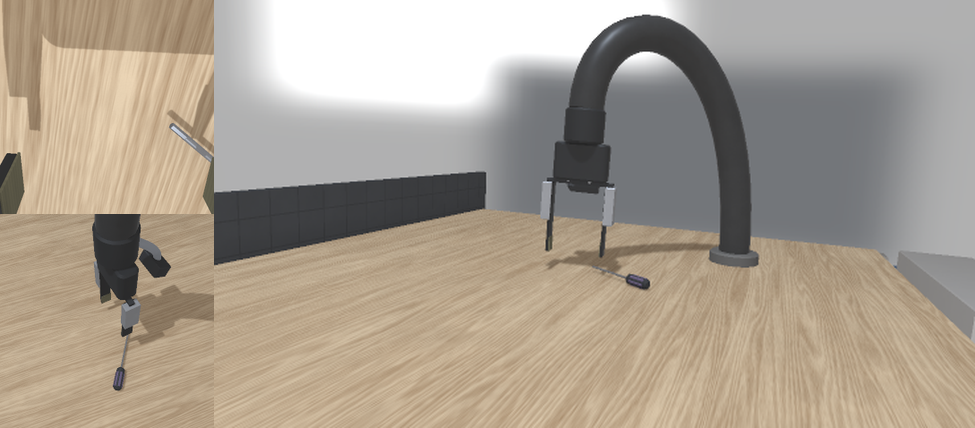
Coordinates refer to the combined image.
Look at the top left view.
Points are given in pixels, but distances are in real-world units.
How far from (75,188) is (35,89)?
0.222ft

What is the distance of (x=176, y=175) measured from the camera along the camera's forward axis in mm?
154

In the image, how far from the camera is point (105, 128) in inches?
5.53

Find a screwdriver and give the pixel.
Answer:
[208, 157]

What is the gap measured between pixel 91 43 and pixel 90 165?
0.232ft

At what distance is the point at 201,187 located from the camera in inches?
6.21

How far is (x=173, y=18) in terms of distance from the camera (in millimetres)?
116

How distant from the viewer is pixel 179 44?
122 mm

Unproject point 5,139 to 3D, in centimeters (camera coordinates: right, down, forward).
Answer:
(-5.7, 1.8, 14.3)

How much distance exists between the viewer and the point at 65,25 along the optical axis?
117 millimetres

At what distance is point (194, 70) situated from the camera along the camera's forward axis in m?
0.127

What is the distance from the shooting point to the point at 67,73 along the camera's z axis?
0.127 metres

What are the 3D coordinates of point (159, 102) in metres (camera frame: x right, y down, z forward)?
(0.027, -0.002, 0.134)
